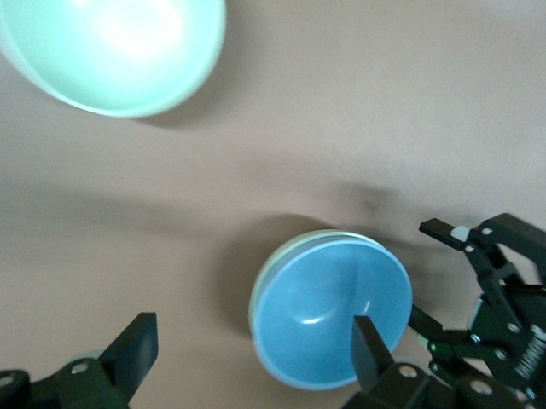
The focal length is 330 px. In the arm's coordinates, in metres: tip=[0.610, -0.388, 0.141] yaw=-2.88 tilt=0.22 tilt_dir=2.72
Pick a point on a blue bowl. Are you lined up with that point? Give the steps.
Blue bowl: pixel (333, 311)
Where the gripper would land: (237, 241)
Gap right in the picture ≈ 0.087 m
Gap up in the picture ≈ -0.072 m
Picture right, in the arm's axes = (cos(yaw), sin(yaw)) = (cos(-2.88), sin(-2.88)) = (-0.966, -0.259)
Picture up, in the arm's axes = (-sin(yaw), cos(yaw)) = (0.259, -0.966)
Move = gap right * picture right + gap up * picture up = 0.087 * (-0.966, -0.259) + (-0.072) * (0.259, -0.966) = (-0.103, 0.047) m
Target = tip + move = (0.610, -0.388) + (-0.103, 0.047) = (0.507, -0.341) m
Distance to move = sqrt((-0.103)^2 + 0.047^2) = 0.113 m
Lined up (within 0.02 m)? 0.113 >= 0.02, so no
